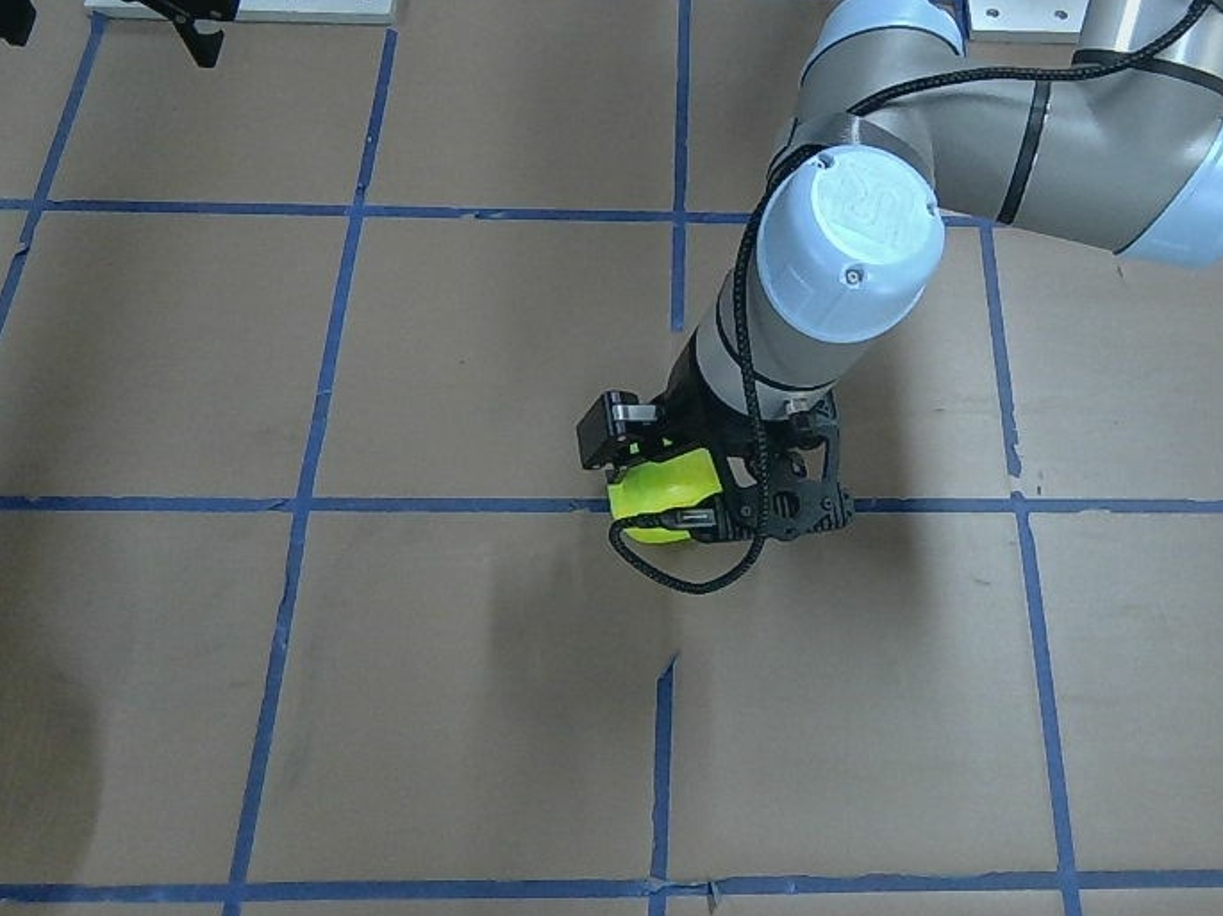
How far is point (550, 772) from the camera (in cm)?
76.5
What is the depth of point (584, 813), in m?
0.749
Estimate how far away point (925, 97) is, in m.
0.584
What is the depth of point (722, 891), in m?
0.734
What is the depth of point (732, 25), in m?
1.076
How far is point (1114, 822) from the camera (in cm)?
76.5
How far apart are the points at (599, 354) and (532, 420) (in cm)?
7.0
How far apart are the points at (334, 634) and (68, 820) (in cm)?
17.7
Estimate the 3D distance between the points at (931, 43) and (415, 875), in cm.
55.8
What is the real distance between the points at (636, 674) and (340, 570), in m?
0.210
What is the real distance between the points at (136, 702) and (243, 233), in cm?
35.1
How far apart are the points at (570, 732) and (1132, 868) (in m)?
0.352
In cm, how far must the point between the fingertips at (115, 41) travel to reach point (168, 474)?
34.8
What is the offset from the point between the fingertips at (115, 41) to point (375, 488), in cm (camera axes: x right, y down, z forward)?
5.1, 25.2, 24.1
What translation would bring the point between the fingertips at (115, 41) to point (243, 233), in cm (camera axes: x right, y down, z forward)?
-8.0, 7.0, 33.6
